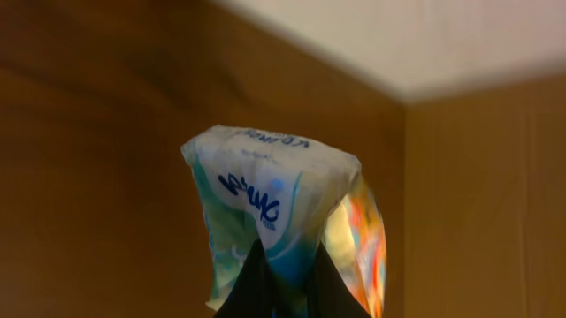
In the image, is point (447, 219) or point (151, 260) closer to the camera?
point (151, 260)

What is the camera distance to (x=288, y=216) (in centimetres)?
7.8

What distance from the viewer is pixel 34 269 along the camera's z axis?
172mm

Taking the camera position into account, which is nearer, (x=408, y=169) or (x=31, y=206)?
(x=31, y=206)

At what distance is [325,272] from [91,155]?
19.2cm

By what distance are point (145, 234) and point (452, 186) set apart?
0.467 m

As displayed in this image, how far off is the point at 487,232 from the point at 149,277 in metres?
0.466

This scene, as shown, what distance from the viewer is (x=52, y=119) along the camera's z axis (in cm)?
18.2

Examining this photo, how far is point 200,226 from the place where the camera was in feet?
0.813

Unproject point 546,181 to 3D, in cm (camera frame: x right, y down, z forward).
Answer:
(36.7, 3.3, 39.3)

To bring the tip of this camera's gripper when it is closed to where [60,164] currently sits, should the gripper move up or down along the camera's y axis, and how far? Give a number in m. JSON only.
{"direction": "up", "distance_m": 0.030}

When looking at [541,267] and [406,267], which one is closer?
[541,267]

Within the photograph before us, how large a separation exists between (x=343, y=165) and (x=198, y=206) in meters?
0.188

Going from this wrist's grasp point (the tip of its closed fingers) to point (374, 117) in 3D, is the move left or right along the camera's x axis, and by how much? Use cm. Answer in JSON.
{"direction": "right", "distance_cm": 15.4}

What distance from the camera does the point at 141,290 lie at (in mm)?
213

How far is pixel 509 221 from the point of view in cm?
41.4

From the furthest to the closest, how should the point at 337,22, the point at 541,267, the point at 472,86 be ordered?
the point at 472,86
the point at 541,267
the point at 337,22

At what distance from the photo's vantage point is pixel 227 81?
0.275 meters

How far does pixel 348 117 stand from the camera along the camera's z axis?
41.6 centimetres

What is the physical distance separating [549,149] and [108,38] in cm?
53.9

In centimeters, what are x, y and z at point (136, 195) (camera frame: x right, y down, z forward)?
(-10.8, 2.8, 21.4)

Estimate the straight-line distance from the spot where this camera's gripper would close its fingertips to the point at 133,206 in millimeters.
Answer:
160

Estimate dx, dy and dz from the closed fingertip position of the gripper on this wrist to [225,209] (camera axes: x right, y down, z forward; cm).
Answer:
(-1.9, -1.7, 0.5)

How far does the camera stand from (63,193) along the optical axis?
0.603ft

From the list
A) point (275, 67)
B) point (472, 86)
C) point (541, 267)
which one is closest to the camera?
point (275, 67)

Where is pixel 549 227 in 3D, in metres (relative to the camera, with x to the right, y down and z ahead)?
(0.364, 0.094, 0.384)

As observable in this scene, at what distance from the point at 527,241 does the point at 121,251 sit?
501mm
